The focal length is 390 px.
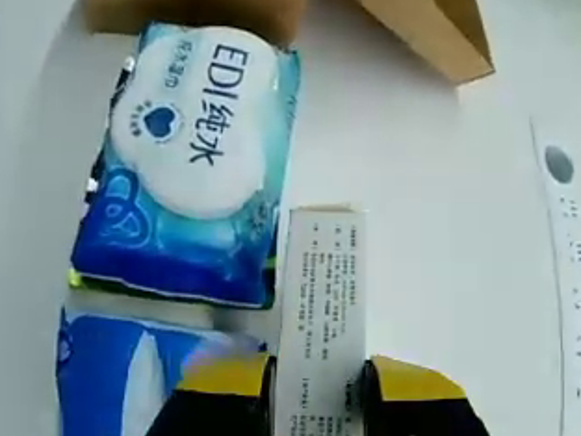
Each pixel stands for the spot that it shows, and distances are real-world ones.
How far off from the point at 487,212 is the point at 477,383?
0.129 metres

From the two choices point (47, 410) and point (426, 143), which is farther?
point (426, 143)

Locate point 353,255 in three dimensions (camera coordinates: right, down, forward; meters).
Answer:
(0.021, 0.013, 0.130)

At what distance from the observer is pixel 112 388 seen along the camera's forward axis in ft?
0.454

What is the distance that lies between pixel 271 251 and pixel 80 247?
10.0 centimetres

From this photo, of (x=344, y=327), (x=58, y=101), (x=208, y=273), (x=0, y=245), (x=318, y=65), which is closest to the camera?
(x=344, y=327)

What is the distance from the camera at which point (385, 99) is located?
28.2 centimetres

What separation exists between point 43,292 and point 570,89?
531 millimetres

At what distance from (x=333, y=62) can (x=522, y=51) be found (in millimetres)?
242

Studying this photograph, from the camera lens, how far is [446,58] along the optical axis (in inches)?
9.83

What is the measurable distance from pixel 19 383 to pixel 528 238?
1.220ft

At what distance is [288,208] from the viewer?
24.0 cm

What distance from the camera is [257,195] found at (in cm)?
17.2

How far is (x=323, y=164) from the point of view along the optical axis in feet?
0.834

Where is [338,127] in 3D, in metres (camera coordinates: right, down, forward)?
(0.033, -0.063, 0.265)

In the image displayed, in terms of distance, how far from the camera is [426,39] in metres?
0.234

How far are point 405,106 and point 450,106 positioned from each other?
0.045 metres

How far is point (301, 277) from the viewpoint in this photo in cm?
12.7

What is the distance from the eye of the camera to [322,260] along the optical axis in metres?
0.130

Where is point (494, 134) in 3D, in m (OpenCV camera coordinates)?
(0.175, -0.069, 0.298)

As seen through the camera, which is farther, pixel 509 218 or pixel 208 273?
pixel 509 218

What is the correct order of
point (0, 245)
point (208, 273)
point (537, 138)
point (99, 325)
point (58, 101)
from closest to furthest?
point (99, 325) → point (208, 273) → point (0, 245) → point (58, 101) → point (537, 138)

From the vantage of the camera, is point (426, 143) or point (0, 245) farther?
point (426, 143)
